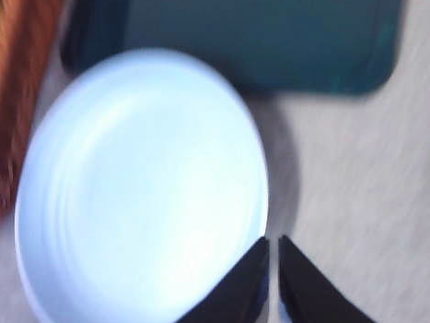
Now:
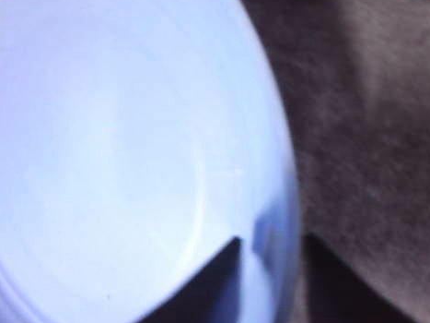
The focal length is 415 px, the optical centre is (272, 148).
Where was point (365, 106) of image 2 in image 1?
[292, 141]
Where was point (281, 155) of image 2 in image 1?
[258, 167]
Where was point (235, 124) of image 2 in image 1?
[236, 156]
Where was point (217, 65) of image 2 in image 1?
[227, 132]
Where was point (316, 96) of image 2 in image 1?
[271, 141]
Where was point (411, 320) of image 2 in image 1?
on the gripper
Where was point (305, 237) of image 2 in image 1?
on the gripper
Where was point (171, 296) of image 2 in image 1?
on the gripper
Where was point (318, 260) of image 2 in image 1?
on the gripper
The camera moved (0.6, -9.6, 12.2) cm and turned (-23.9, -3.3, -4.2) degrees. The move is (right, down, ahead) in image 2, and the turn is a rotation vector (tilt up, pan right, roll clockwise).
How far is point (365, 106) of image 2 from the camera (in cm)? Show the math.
In image 1: (292, 141)
Lens distortion: small
Corrected for the turn = (292, 141) rotated by (23.9, 3.3, 4.2) degrees = (327, -42)
Disparity in y = -42 - 106 = -148 px
Pixels from centre = -42 - 148 = -190 px
Depth = (focal length * move down - pixels from centre * move ahead) / disparity = (415 * (-9.6) - (-190) * 12.2) / (-148) = (-3984 - (-2318)) / (-148) = -1666 / (-148) = 11.3 cm
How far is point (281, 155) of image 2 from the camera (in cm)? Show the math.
In image 1: (258, 167)
Lens distortion: small
Corrected for the turn = (258, 167) rotated by (23.9, 3.3, 4.2) degrees = (287, -14)
Disparity in y = -14 - 155 = -169 px
Pixels from centre = -14 - 148 = -162 px
Depth = (focal length * move down - pixels from centre * move ahead) / disparity = (415 * (-9.6) - (-162) * 12.2) / (-169) = (-3984 - (-1976.4)) / (-169) = -2007.6 / (-169) = 11.9 cm
